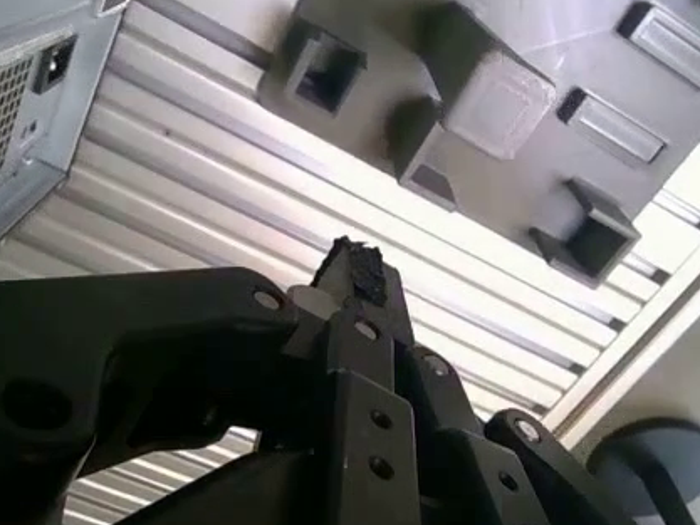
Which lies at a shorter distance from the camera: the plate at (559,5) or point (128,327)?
point (128,327)
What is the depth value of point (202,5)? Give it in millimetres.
330
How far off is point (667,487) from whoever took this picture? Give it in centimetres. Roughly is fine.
153
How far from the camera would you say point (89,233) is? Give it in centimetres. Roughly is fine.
39
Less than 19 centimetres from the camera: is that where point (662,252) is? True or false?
false
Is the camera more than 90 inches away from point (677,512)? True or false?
false
